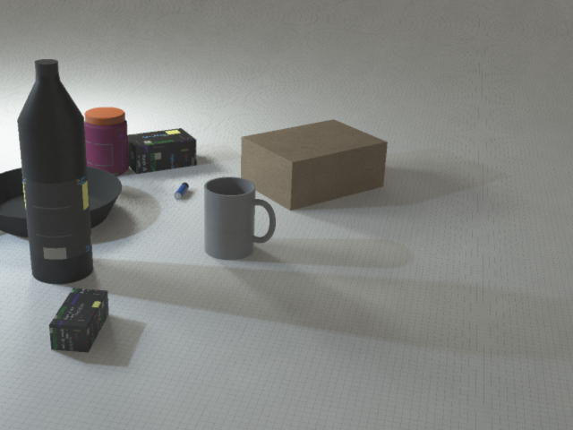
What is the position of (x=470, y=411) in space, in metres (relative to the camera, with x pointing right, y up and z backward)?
(0.211, -0.225, -0.940)

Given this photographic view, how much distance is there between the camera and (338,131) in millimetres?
1573

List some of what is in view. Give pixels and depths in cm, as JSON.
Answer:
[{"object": "mug", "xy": [232, 218], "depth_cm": 123.2}]

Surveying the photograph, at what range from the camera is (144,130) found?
1.81 metres

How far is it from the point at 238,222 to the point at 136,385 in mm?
351

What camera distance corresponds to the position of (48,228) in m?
1.14

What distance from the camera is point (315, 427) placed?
903 mm

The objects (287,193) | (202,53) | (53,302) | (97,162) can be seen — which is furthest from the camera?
(202,53)

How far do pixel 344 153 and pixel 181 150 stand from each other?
33.4 centimetres

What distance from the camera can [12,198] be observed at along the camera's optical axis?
4.700ft

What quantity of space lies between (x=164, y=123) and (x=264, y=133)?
16.04 inches

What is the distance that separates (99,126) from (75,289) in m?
0.50

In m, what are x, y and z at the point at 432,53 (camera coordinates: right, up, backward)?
(0.471, 0.520, -2.639)

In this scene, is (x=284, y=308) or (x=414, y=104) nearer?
(x=284, y=308)

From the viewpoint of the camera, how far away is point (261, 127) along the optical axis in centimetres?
186.5

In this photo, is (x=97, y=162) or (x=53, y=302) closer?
(x=53, y=302)

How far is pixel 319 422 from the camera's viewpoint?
912mm

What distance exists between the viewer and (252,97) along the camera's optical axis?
82.29 inches
